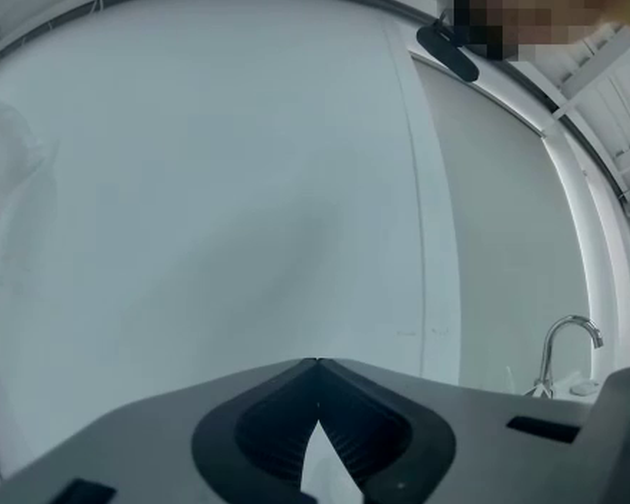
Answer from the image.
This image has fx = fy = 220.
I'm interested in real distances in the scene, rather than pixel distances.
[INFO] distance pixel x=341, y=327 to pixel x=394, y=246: 17.9 cm.
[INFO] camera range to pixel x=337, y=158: 42.9 cm.
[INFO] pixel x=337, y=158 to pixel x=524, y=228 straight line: 100.5 cm.
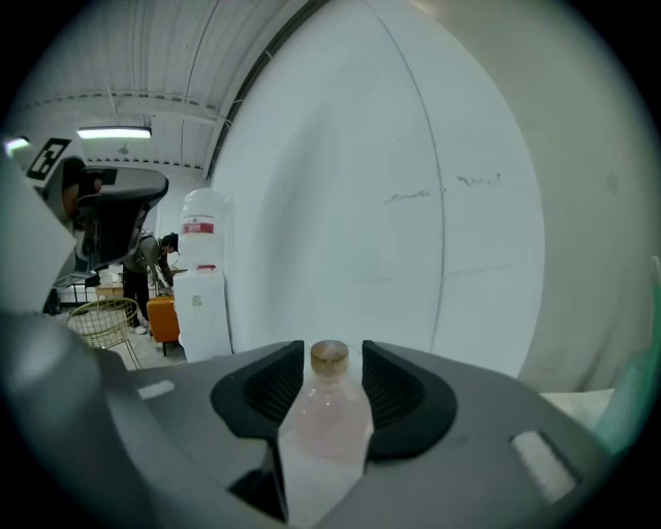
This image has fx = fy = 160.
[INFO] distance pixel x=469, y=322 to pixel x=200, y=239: 106.4 cm.
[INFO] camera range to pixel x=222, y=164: 132.7 cm.
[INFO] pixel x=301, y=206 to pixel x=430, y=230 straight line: 22.8 cm.
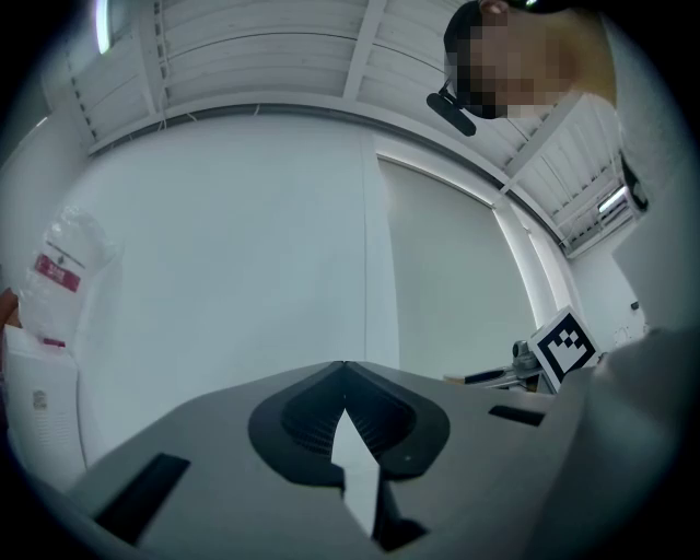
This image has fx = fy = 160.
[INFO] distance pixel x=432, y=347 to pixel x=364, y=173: 86.3 cm.
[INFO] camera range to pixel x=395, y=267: 75.5 cm.
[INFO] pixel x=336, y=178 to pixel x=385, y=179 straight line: 59.5 cm.
